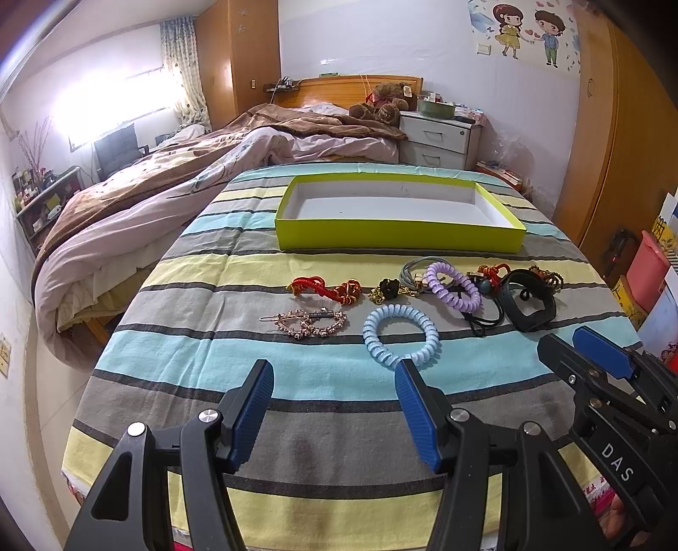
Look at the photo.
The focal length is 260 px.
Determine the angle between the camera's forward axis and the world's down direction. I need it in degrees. 50
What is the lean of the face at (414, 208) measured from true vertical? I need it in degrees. 89
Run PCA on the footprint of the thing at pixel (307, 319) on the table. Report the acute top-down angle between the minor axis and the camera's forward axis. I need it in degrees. 2
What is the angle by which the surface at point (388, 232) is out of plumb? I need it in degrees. 3
